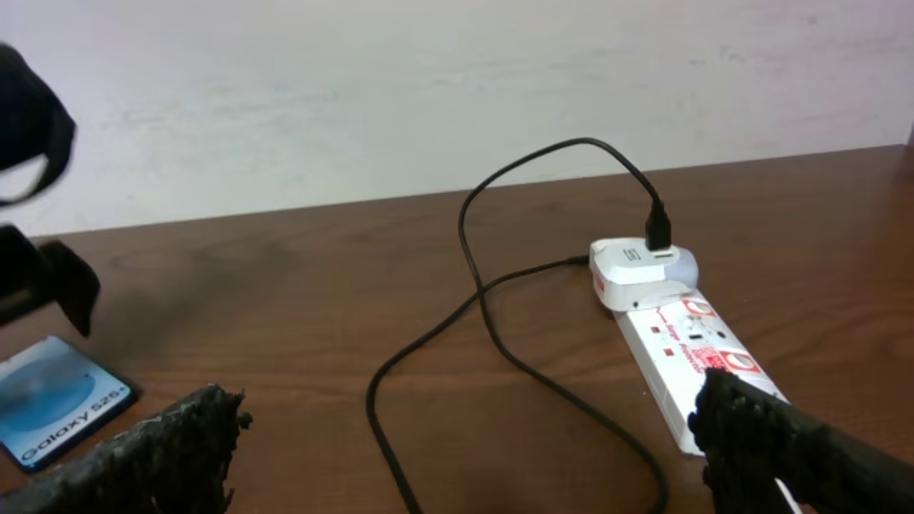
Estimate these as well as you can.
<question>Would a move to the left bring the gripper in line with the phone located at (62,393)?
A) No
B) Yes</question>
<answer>B)</answer>
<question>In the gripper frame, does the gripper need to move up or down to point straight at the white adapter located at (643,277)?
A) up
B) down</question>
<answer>B)</answer>
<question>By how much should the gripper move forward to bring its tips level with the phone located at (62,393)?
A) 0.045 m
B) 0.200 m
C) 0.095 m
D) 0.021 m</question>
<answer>B)</answer>
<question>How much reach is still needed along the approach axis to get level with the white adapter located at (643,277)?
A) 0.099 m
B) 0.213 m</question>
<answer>B)</answer>
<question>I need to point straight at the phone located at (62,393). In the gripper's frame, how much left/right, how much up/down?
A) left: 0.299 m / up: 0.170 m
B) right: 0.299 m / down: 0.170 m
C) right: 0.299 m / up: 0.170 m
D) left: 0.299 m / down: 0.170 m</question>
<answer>D)</answer>
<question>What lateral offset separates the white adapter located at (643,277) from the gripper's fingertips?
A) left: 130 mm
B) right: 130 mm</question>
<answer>B)</answer>
